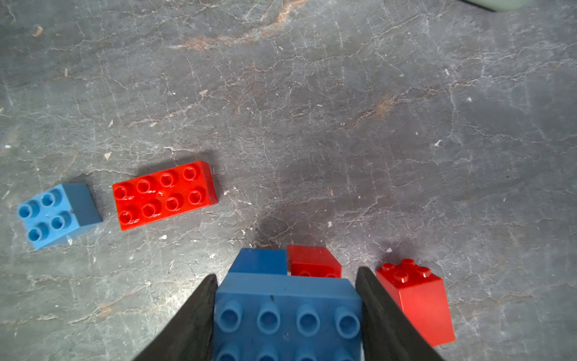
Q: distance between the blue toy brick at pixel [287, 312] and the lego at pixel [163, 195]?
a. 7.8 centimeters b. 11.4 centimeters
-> b
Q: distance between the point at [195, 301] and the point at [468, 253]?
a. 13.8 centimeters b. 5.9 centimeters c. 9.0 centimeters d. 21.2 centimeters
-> d
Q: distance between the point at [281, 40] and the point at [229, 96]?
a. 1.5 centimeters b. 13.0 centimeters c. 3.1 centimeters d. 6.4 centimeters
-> d
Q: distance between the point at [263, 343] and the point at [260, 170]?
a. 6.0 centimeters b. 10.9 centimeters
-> b
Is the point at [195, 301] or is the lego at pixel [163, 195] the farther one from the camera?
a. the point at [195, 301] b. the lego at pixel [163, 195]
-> b
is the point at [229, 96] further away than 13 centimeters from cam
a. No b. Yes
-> b
